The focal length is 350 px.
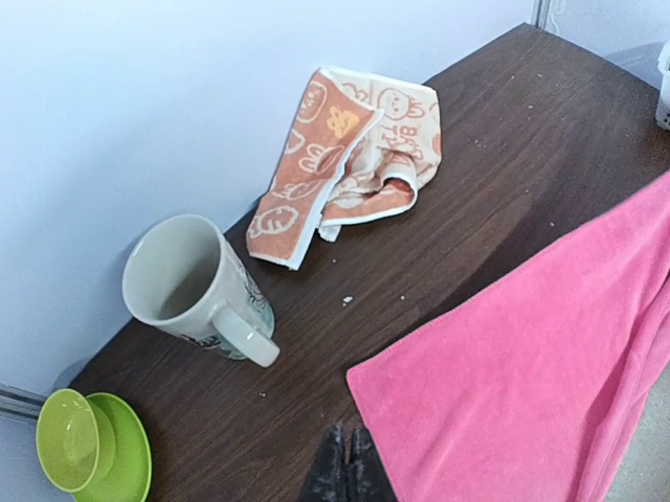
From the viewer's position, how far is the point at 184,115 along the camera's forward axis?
0.964 ft

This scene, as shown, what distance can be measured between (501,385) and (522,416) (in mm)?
37

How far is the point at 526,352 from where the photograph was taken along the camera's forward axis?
0.300 metres

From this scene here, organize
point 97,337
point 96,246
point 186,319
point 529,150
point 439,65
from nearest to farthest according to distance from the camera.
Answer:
point 186,319 → point 96,246 → point 97,337 → point 529,150 → point 439,65

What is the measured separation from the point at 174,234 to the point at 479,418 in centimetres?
30.8

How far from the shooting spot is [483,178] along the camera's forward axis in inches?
15.95

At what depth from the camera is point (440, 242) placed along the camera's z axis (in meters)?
0.372

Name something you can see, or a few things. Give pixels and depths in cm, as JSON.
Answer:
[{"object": "hot pink towel", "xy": [544, 366], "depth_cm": 28.9}, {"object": "pale mug", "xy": [188, 282], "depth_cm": 29.9}, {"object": "saucer", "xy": [131, 450], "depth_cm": 29.7}]

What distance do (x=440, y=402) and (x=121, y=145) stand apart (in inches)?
14.60

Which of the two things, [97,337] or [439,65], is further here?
[439,65]

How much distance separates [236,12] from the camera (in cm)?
25.8

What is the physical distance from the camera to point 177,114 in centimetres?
28.7

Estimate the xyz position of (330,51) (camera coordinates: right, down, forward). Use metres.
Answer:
(-0.016, -0.244, 0.361)

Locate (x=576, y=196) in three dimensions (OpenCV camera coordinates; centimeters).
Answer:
(29.3, -8.3, 37.4)

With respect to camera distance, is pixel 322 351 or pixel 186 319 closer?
pixel 186 319

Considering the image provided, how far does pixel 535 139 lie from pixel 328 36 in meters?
0.311

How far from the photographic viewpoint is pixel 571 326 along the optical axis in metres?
0.301

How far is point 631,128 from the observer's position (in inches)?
16.54
